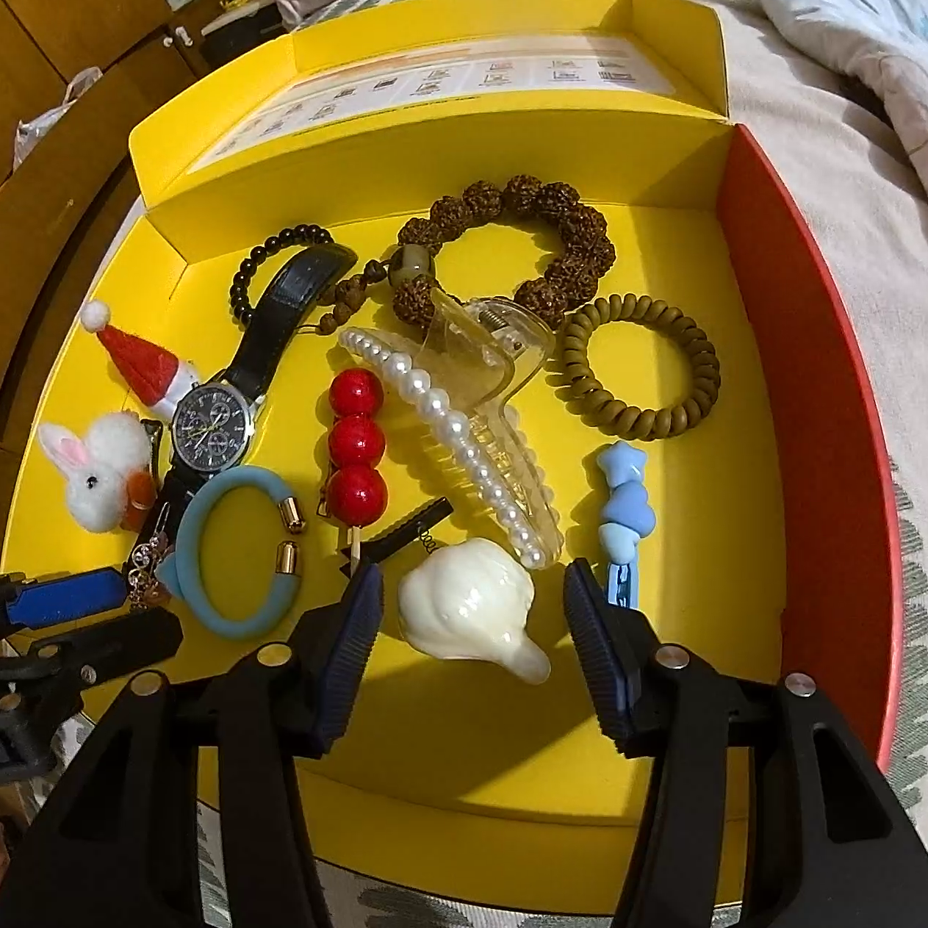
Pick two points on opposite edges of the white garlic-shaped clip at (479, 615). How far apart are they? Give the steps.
True size ≈ 3.1 cm
Opposite edges: (403, 632), (530, 605)
Size in the image = √((530 − 403)² + (632 − 605)²) = 130 px
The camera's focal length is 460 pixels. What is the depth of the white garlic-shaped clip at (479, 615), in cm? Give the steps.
Depth = focal length × true size / size in the image = 460 × 3.1 / 130 = 11.0 cm
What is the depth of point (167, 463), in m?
0.179
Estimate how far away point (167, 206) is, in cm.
19.6
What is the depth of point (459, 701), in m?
0.121
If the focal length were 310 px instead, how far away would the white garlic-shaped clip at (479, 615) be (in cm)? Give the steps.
Depth = focal length × true size / size in the image = 310 × 3.1 / 130 = 7.4 cm
